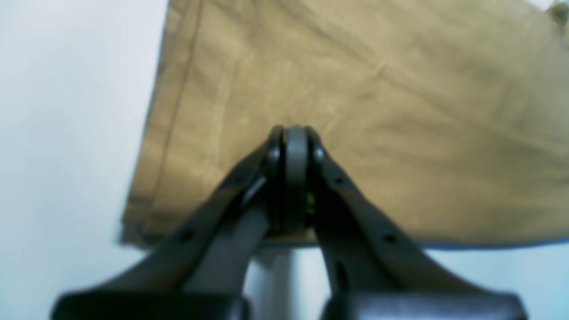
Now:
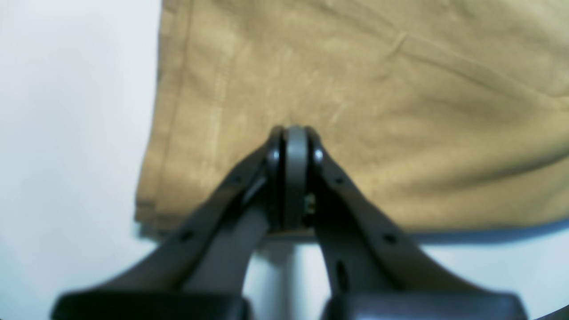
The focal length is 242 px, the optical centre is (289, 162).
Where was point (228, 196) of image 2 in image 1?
on the gripper
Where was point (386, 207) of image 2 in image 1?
hidden
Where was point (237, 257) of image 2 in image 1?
on the gripper
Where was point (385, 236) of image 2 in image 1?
on the gripper
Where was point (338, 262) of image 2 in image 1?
on the gripper
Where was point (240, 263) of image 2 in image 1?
on the gripper
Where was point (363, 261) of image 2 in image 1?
on the gripper
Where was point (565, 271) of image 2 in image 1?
out of view
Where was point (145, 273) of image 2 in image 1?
on the gripper
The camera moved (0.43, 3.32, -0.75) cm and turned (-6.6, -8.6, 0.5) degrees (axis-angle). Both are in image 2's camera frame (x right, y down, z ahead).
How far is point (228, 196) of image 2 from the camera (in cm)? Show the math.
In image 1: it moves with the camera, so can't triangulate
Depth ≈ 7.8 cm
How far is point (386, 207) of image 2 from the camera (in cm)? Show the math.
In image 1: hidden, so can't triangulate
Depth ≈ 13.6 cm
